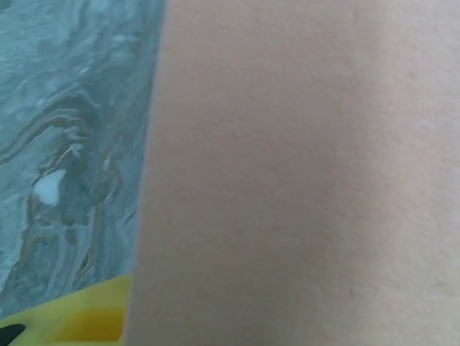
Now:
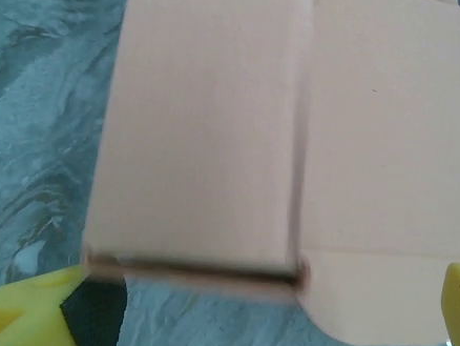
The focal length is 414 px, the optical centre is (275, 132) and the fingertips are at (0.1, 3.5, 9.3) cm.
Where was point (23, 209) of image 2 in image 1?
[40, 135]
